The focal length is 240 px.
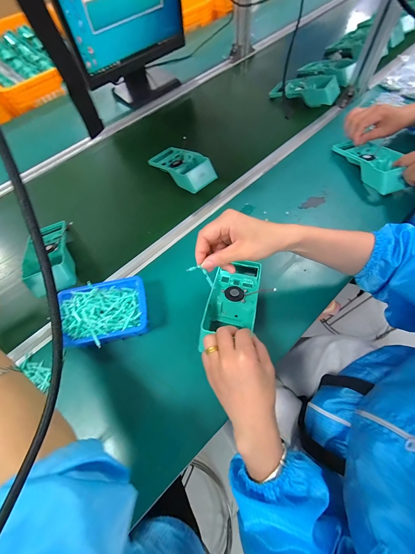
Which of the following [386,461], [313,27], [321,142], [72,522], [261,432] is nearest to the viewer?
[72,522]

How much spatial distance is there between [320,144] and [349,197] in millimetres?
178

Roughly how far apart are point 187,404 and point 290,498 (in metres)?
0.16

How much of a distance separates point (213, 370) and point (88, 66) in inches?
33.23

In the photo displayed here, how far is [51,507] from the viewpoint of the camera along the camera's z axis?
17.8 centimetres

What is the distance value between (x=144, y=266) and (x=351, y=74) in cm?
81.9

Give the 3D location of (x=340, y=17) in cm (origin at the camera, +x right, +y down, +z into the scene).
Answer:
(55.9, -108.9, 99.8)

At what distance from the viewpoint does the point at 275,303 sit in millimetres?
442

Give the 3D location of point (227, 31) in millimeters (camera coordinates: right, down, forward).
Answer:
(73, -911, 882)

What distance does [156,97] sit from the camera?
0.80 m

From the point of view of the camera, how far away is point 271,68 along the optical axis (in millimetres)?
822

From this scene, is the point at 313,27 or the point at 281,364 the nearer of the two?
the point at 281,364

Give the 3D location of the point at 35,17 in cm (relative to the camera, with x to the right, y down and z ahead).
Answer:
(-13.8, -20.8, 19.1)

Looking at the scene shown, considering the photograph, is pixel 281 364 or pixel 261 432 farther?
pixel 281 364

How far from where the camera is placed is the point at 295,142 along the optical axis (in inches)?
24.75

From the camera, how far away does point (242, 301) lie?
414 mm

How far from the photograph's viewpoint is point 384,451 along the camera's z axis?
0.741 feet

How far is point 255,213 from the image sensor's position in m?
0.53

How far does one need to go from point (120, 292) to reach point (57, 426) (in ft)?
0.70

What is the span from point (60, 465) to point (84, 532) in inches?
1.96

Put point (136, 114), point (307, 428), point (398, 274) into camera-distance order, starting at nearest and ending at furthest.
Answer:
point (398, 274)
point (307, 428)
point (136, 114)

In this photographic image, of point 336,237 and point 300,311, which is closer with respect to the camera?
point 336,237

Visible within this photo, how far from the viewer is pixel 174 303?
0.45 m
